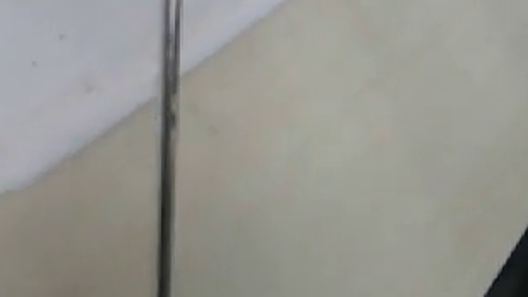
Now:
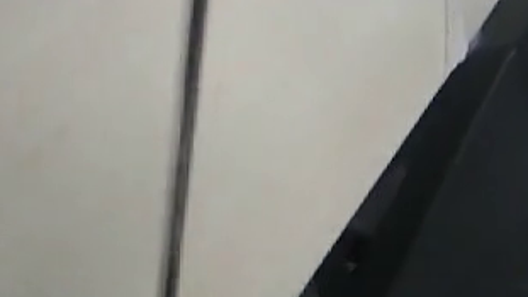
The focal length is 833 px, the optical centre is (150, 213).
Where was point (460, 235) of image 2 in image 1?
out of view
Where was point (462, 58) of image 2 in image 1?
out of view
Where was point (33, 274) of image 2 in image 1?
out of view
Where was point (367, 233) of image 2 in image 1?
out of view
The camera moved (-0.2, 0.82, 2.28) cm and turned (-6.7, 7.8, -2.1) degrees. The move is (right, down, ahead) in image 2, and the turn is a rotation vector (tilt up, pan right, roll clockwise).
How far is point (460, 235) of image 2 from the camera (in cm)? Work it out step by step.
Same point in image 1: out of view, so can't triangulate
Depth ~ 38.7 cm
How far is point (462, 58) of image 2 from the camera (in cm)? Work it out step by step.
Same point in image 1: out of view, so can't triangulate
Depth ~ 36.6 cm
